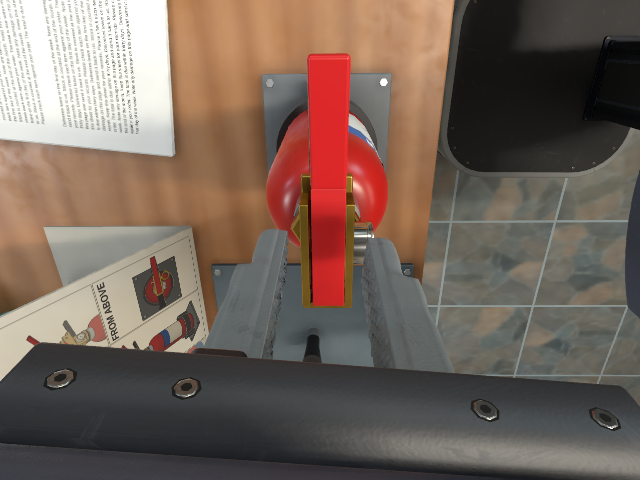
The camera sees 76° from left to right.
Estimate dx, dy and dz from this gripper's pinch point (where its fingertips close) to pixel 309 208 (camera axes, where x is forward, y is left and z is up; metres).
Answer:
(0.034, 0.007, 0.021)

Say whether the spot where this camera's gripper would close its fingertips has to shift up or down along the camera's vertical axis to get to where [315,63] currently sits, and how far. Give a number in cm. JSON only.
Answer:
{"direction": "up", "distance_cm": 6.9}

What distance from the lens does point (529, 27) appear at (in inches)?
35.60

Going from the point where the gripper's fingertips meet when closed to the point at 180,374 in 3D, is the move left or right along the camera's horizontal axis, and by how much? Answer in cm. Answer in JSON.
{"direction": "left", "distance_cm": 2.6}

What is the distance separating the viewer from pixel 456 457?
0.061 metres

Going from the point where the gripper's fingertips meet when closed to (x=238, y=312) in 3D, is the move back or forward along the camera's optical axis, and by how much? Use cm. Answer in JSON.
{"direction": "back", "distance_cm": 5.6}

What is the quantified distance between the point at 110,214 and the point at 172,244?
0.317 ft

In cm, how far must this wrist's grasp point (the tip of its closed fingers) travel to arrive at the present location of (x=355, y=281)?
39.1

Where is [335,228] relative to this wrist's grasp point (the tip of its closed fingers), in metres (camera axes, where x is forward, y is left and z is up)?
(0.023, -0.005, 0.011)

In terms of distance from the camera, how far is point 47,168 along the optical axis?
19.45 inches

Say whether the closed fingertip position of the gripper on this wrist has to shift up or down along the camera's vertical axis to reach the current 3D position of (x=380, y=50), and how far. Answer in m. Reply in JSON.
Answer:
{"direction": "up", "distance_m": 0.207}

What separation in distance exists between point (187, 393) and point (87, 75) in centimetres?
48.6

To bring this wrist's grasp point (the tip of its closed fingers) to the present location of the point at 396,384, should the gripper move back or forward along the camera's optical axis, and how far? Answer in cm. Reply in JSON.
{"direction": "back", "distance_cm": 9.1}

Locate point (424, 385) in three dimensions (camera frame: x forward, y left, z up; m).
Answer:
(0.073, -0.019, -0.026)

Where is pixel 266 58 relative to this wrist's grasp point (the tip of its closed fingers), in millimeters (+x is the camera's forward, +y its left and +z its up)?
(273, 59, 201)

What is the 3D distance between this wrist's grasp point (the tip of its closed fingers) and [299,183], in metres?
0.110

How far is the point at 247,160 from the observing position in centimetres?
48.6

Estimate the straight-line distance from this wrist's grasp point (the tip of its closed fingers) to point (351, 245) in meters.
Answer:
0.029

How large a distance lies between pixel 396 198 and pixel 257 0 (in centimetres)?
26.4

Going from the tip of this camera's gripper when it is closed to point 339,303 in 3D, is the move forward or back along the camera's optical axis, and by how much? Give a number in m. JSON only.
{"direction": "forward", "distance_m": 0.041}
